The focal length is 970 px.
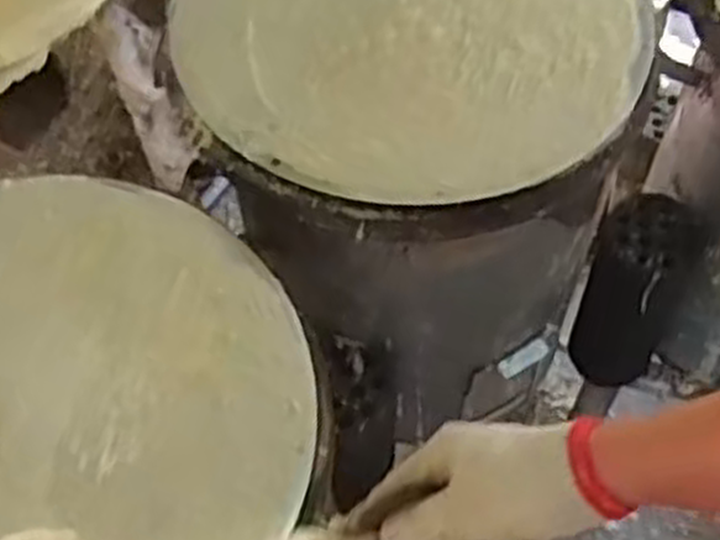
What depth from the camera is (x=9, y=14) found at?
0.83m

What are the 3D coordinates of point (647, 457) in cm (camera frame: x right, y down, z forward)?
(14.2, 9.2, 47.4)

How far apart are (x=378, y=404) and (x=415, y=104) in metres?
0.28

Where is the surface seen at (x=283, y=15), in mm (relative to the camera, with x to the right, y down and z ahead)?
(-61, -205, 779)

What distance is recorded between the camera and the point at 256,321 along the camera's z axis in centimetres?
66.5

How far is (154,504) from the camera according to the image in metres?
0.60

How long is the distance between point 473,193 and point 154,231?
23.0 cm

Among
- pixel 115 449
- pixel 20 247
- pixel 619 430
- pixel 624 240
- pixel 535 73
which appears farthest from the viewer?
pixel 624 240

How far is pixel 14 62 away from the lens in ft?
2.58

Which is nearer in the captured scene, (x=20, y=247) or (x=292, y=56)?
(x=20, y=247)

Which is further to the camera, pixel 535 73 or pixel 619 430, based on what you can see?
pixel 535 73

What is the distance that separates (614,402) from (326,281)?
629 millimetres

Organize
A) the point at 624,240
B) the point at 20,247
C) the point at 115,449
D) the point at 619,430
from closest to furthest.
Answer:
1. the point at 619,430
2. the point at 115,449
3. the point at 20,247
4. the point at 624,240

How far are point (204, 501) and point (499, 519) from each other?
19.3 cm

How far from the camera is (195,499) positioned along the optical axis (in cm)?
60.0

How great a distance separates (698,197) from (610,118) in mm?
226

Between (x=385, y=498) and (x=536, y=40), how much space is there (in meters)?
0.40

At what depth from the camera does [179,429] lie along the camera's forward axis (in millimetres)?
622

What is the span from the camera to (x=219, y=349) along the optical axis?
649 millimetres

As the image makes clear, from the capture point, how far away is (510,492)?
50.7 centimetres

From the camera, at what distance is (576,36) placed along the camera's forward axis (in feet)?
2.52

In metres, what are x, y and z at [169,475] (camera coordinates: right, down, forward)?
(-0.117, 0.127, 0.607)

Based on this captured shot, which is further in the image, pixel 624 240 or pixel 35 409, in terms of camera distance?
pixel 624 240
